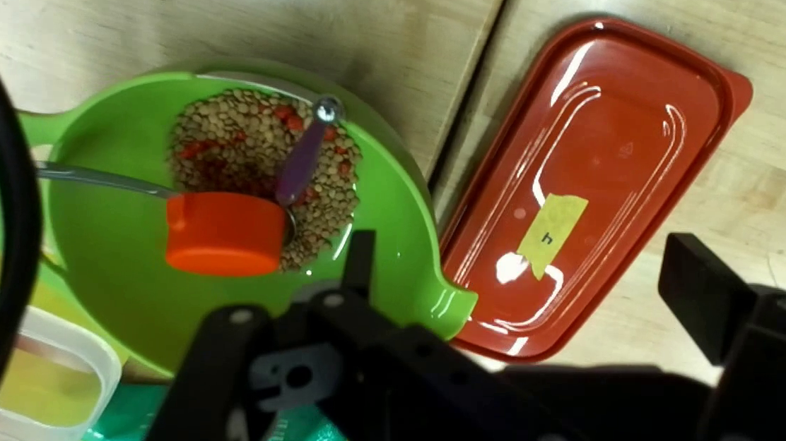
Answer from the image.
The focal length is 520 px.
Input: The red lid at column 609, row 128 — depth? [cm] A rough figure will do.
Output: Approximately 29 cm.
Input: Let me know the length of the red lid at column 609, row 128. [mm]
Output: That's around 208 mm.
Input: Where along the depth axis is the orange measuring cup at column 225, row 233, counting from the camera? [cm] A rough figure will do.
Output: About 28 cm from the camera.
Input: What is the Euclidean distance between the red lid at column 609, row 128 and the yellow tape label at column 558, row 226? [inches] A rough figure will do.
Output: That's roughly 3 in.
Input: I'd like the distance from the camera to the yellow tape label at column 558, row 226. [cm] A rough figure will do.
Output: It's about 33 cm away.
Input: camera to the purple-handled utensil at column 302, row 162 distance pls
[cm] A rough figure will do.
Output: Roughly 25 cm from the viewpoint.
